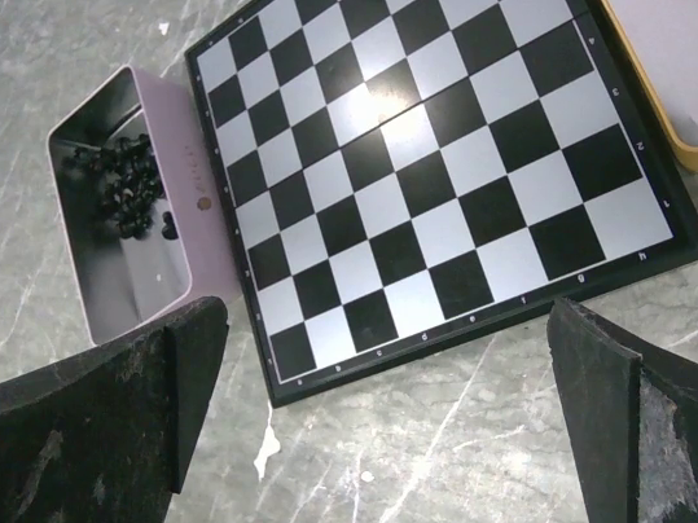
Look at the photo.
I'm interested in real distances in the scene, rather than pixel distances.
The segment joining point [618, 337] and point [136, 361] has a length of 9.0 centimetres.
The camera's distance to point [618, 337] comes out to 10.4 centimetres.
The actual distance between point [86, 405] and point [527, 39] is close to 29.0 centimetres.
